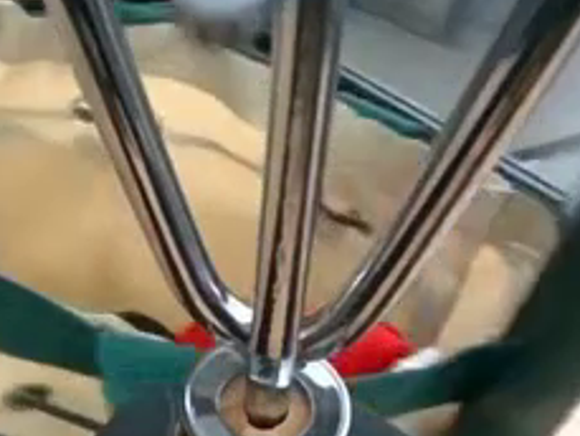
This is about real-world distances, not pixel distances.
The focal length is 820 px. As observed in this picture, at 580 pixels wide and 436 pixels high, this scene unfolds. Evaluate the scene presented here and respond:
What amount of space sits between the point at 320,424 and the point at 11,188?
210 millimetres

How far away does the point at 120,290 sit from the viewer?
28.4 centimetres

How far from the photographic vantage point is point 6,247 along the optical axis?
27.5 cm

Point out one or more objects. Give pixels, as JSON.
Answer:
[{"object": "rake", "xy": [282, 168]}]

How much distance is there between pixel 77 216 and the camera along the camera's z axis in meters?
0.276

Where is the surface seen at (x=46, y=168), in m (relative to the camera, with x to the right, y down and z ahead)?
(-0.081, -0.016, 0.267)

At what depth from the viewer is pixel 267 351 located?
0.082 m

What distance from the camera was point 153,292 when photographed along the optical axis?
0.916 ft

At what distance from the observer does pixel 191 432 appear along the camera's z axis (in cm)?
8.0

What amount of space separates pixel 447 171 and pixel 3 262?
232 mm

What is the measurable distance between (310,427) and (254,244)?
0.183 m

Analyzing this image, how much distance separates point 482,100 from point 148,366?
0.320ft

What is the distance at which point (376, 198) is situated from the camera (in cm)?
24.5

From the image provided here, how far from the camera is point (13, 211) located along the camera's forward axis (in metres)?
0.271

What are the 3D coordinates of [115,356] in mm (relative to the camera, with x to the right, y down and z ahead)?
(-33, 26, 151)
